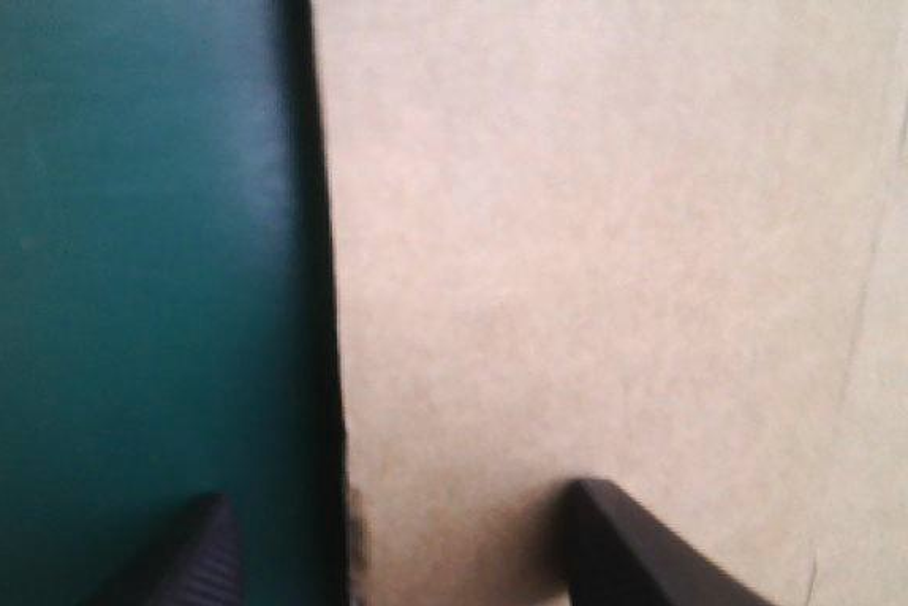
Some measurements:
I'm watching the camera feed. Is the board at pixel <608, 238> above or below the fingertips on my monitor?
above
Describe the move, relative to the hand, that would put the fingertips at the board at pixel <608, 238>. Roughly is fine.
0.03 m to the right, 0.05 m up, 0.01 m forward
